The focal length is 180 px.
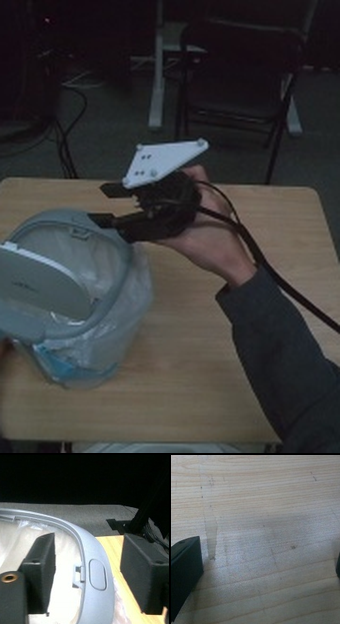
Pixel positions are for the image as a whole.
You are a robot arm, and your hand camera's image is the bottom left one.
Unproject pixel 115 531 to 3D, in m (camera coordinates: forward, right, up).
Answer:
(1.598, 0.268, 0.069)

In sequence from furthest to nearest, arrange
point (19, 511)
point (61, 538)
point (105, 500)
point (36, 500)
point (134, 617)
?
point (105, 500), point (36, 500), point (134, 617), point (61, 538), point (19, 511)

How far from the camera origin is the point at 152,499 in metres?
1.458

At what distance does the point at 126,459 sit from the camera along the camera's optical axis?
1.341 metres

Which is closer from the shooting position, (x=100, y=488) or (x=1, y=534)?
(x=1, y=534)

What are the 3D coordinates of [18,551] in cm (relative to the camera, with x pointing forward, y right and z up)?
(29.8, -11.2, -2.0)

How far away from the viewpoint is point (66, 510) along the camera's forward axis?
5.141 ft

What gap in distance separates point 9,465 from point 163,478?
1081mm

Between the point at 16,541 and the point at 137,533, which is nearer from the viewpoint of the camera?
the point at 16,541

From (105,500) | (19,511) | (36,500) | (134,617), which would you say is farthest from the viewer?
(105,500)

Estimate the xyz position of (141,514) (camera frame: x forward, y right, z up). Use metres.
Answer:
(1.569, 0.478, 0.208)

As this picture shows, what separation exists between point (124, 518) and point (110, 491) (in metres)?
0.351

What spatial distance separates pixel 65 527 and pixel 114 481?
4.285 ft

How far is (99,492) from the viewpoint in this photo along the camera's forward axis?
1515 mm

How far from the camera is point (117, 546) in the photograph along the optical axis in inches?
24.85

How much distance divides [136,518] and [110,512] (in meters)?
0.262

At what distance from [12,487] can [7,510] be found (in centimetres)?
115.8

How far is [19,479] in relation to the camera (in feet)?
4.057

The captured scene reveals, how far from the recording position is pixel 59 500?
1477 millimetres

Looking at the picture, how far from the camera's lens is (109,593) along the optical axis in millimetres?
201

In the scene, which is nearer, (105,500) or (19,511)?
(19,511)

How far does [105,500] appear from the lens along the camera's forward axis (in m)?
1.602

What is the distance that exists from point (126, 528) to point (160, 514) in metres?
0.300
